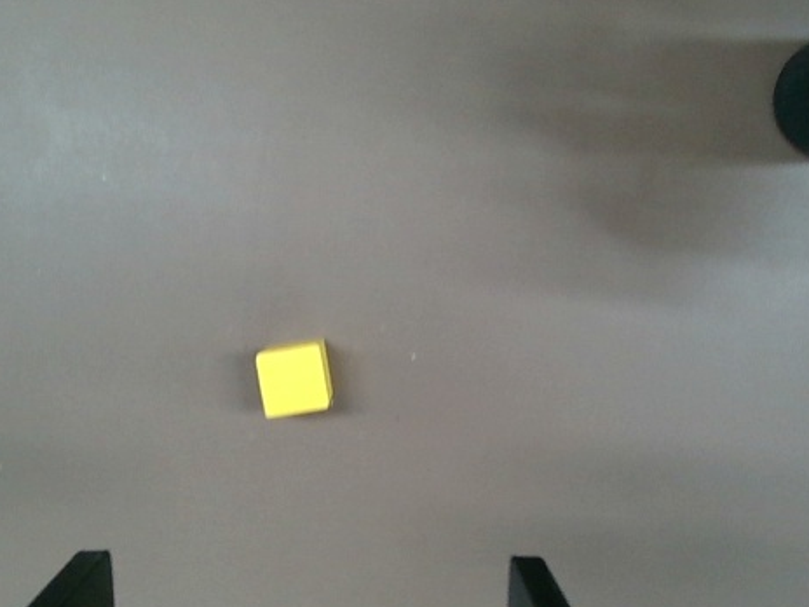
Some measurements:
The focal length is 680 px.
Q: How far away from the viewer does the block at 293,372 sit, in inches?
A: 20.1 inches.
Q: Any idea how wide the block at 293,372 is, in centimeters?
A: 5.2 centimeters.
